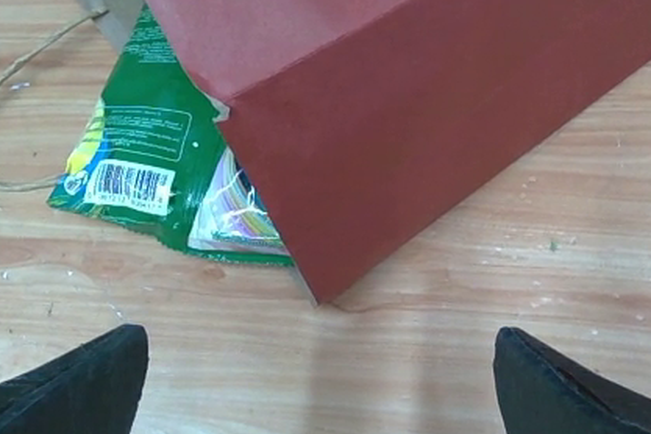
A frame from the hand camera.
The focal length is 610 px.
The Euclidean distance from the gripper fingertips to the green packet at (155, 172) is 126 mm.
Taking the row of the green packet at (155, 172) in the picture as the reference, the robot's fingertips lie below it.
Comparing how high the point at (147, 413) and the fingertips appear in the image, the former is lower.
